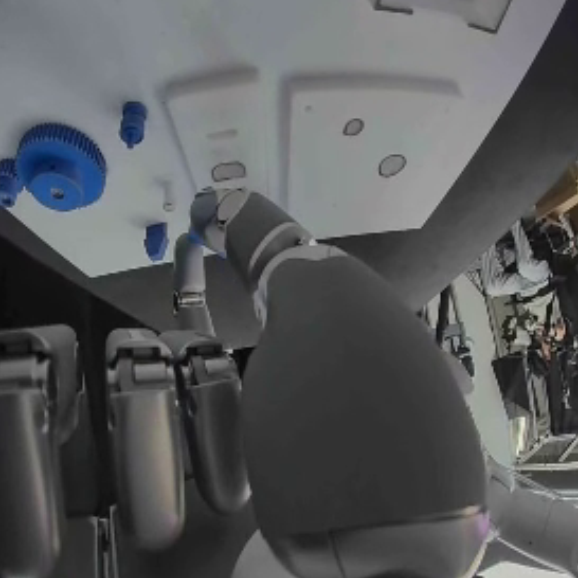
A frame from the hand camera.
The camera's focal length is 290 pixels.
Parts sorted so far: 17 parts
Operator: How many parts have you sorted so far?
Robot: 17 parts
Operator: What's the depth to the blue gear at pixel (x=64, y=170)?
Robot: 127 mm
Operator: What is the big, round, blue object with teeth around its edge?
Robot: A gear
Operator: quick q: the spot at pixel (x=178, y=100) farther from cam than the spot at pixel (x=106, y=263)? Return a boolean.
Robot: false
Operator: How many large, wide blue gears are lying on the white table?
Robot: One
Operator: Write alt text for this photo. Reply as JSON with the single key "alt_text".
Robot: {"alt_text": "A grey robotic hand reaching over a white table with blue plastic parts on it"}
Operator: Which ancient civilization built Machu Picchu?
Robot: The Inca
